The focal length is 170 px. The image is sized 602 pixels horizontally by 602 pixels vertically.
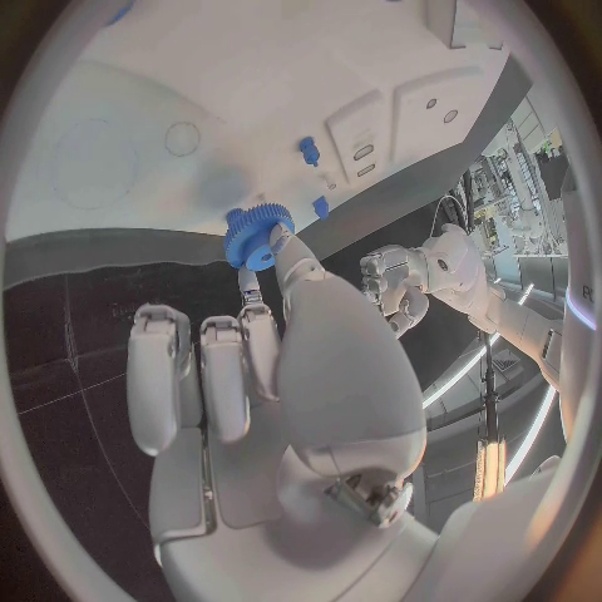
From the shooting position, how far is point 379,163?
18.2 cm

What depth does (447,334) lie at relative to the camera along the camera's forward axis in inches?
41.87

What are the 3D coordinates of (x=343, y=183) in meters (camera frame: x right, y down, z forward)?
(0.069, -0.135, 0.216)

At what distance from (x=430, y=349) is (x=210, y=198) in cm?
153.9

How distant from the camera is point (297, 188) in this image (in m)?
0.192

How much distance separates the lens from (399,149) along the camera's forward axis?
15.9 centimetres

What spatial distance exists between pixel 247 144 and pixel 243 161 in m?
0.015

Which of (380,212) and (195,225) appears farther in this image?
(380,212)

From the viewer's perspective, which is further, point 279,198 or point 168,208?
point 279,198

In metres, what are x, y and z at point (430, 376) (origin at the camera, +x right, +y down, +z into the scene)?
(1.115, 0.503, 1.076)

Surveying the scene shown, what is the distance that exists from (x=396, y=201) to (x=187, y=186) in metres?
0.449

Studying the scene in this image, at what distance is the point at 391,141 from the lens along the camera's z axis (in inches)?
5.65

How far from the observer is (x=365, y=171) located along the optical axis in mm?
189

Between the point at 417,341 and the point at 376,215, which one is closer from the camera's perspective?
the point at 376,215

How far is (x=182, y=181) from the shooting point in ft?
0.342

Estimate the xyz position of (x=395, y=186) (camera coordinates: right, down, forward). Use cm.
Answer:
(19.9, -18.2, 27.2)

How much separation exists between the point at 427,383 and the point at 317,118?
5.192 ft

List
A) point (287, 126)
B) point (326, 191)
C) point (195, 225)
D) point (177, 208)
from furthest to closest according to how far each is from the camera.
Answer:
point (326, 191) > point (195, 225) > point (177, 208) > point (287, 126)

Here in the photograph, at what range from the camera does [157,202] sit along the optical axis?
4.15 inches

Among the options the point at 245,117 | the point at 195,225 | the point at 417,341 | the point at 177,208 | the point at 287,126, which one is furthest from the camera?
the point at 417,341

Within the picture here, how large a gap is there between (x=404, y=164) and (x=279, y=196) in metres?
0.202

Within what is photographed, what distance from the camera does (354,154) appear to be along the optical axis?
0.152 metres

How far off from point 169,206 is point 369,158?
0.714ft
